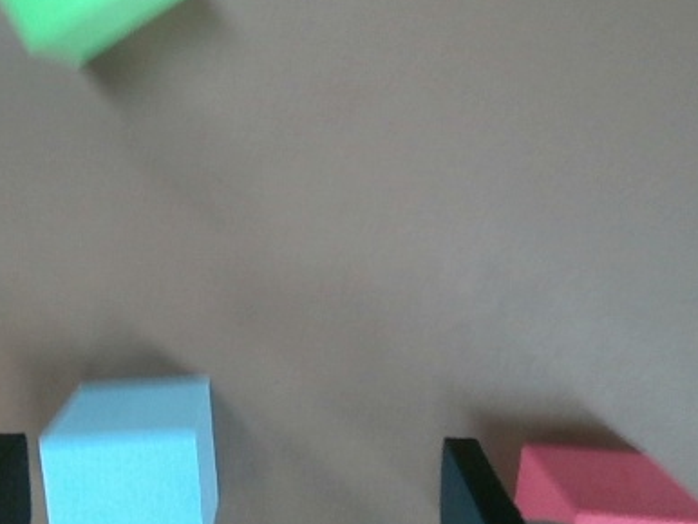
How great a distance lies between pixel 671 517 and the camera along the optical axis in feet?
0.967

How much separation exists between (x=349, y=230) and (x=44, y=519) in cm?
20.1

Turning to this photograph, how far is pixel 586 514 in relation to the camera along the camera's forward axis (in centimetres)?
28.8

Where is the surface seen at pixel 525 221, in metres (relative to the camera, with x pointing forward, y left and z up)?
(0.327, -0.079, 0.019)

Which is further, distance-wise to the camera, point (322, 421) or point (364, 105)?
point (322, 421)

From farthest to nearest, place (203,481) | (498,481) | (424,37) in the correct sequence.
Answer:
(424,37), (203,481), (498,481)

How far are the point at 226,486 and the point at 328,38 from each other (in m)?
0.213

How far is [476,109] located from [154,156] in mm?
145

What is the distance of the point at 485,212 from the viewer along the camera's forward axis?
0.324 m

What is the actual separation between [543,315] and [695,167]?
3.75 inches

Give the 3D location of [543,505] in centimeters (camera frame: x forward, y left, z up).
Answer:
(31.9, -8.3, -10.4)

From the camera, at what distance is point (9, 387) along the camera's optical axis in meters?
0.317

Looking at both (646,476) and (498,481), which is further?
(646,476)

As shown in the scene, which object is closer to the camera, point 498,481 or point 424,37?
point 498,481

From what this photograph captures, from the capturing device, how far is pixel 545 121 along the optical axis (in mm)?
319

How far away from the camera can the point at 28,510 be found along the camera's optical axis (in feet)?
0.482

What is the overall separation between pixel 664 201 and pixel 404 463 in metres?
0.170

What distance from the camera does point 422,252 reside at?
325 mm

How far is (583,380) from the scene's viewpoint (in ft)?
1.128

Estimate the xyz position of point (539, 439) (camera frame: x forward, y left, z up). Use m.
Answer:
(0.347, -0.089, -0.083)

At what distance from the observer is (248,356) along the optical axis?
325 mm

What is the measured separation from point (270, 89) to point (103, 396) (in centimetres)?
15.6

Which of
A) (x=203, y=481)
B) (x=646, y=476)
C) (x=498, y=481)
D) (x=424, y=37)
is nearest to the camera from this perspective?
(x=498, y=481)
